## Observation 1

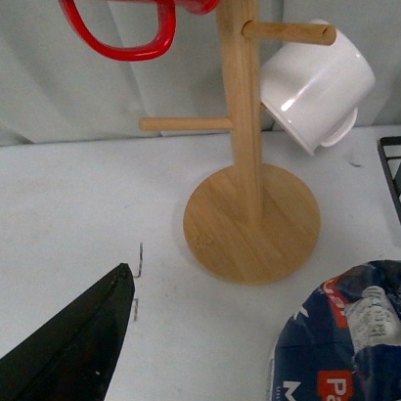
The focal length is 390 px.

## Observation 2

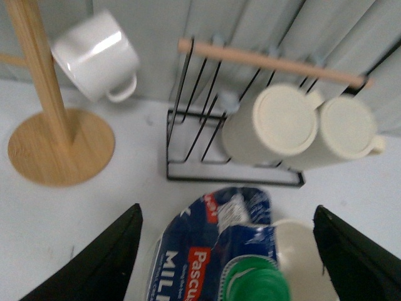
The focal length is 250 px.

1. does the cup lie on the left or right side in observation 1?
Right.
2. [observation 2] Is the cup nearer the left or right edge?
Left.
